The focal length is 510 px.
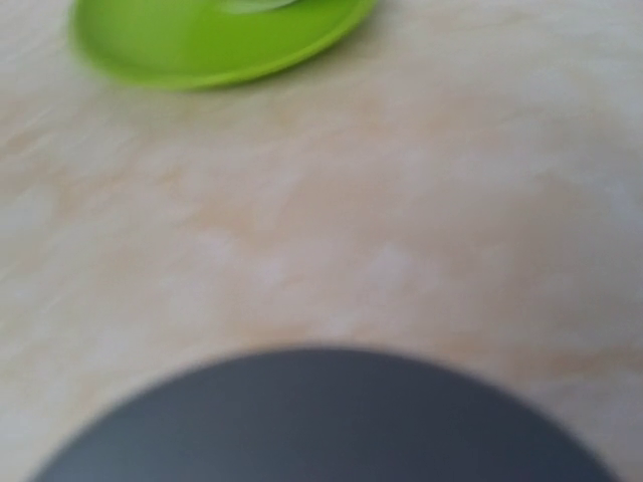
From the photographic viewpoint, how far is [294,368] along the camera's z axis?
145 millimetres

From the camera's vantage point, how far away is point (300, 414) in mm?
137

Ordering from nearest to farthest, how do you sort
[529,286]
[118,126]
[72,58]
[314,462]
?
[314,462], [529,286], [118,126], [72,58]

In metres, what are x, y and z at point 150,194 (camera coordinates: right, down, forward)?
(-0.061, -0.017, 0.183)

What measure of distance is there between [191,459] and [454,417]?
7.3 centimetres

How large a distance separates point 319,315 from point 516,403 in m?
0.063

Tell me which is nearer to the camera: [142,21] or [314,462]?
[314,462]

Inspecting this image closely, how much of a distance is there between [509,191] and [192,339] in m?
0.117

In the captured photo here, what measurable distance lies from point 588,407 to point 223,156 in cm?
14.9

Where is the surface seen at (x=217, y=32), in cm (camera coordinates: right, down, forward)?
(-4.5, -9.6, 22.3)

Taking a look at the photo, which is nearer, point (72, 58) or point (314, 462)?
point (314, 462)

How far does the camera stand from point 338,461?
0.421 feet

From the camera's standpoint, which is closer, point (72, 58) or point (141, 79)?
point (141, 79)

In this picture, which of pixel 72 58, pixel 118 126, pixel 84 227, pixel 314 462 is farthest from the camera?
pixel 72 58

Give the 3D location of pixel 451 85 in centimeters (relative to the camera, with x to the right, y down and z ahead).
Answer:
(5.5, -6.3, 19.9)

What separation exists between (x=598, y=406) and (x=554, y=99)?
121 millimetres

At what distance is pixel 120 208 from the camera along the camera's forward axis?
0.181m

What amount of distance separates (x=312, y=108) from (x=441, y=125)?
0.165ft

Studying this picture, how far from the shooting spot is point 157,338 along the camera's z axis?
154 mm

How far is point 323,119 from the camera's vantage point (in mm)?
195

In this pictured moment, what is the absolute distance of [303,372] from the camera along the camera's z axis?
144mm

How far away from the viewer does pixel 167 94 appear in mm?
210

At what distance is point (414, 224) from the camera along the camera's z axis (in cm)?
16.8
